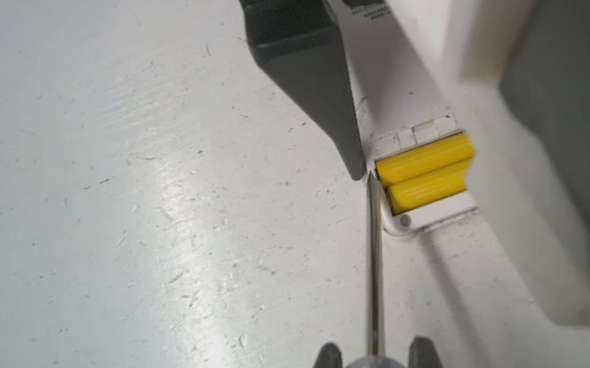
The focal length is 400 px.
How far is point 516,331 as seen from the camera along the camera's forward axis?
5.41 inches

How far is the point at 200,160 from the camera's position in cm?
17.9

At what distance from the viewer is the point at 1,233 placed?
191mm

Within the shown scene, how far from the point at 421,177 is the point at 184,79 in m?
0.12

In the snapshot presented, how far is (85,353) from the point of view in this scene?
0.17 meters

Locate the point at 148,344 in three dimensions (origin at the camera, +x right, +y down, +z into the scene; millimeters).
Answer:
(-53, 56, 166)

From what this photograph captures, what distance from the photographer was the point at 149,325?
168 millimetres

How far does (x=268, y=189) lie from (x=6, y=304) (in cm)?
11.0

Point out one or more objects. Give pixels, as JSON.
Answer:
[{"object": "screwdriver", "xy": [372, 262]}]

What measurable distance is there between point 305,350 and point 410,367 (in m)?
0.08

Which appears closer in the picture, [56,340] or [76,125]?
[56,340]

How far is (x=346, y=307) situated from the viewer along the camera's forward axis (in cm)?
15.2

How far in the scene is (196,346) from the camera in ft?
0.53

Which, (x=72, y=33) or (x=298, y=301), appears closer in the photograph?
(x=298, y=301)

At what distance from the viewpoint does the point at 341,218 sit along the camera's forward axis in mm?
160

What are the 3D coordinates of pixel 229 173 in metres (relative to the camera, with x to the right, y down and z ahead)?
(-0.026, -0.004, 0.175)

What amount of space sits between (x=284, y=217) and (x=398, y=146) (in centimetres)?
5.4

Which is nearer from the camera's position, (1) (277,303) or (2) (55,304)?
(1) (277,303)
